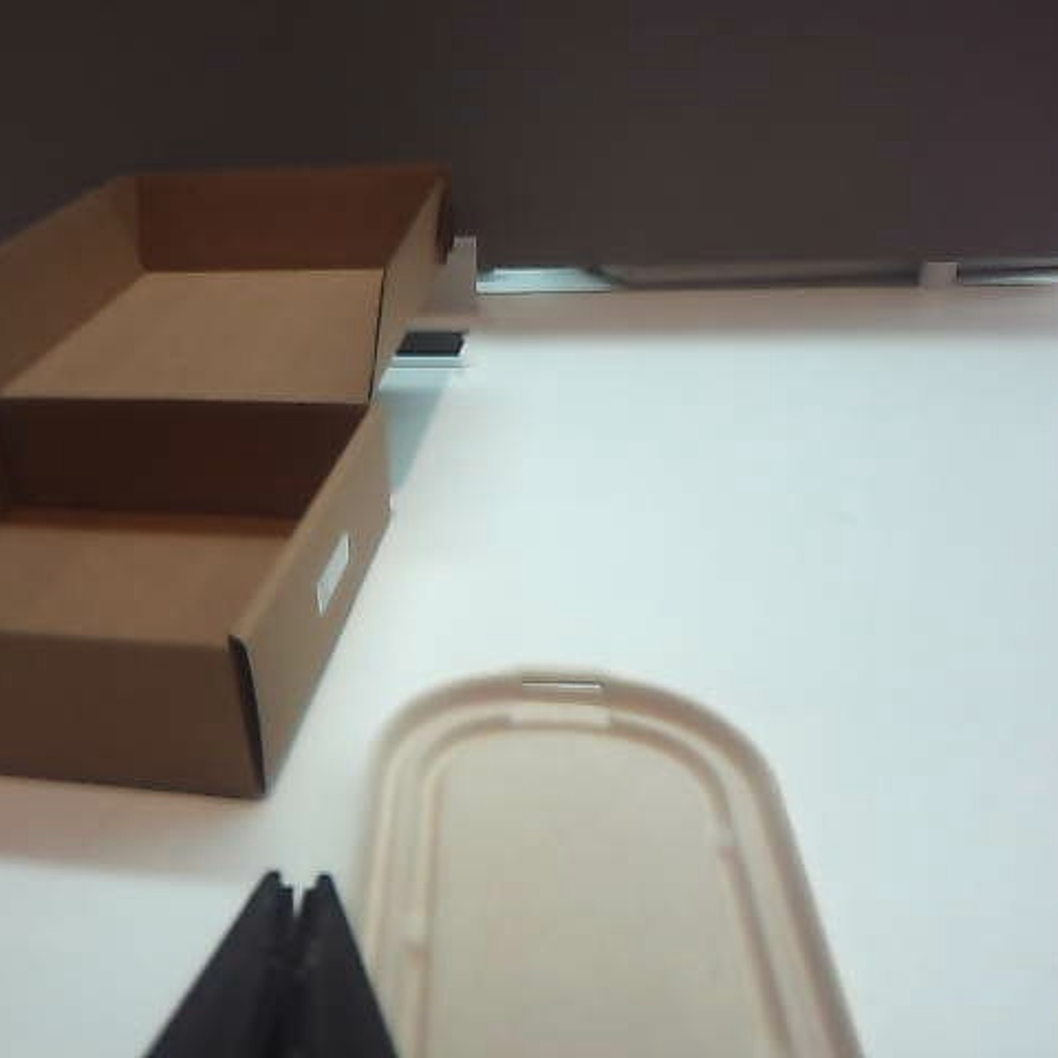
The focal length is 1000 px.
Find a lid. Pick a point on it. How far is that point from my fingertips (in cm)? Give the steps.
Where the fingertips would meet: pixel (300, 916), depth: about 9.6 cm
Lid: pixel (585, 880), depth: about 29.1 cm
Forward = object depth - fingertip depth = 29.1 - 9.6 = 19.5 cm
Right of the fingertips: about 6.4 cm
Down from the fingertips: about 6.6 cm
Straight-line distance = sqrt(forward^2 + right^2 + down^2) = sqrt(19.5^2 + 6.4^2 + 6.6^2) = 21.6 cm
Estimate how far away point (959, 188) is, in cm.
67.7
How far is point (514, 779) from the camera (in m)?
0.327
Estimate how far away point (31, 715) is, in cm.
32.1
